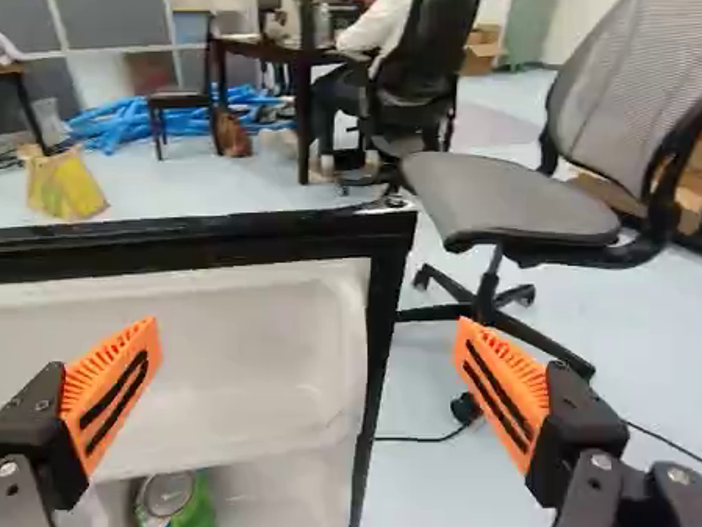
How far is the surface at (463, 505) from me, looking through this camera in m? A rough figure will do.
It's 0.9 meters away.
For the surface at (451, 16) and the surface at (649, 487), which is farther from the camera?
I'd go with the surface at (451, 16).
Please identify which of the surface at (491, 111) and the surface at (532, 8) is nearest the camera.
I'd say the surface at (491, 111).
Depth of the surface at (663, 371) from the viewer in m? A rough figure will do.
It's about 1.3 meters away.
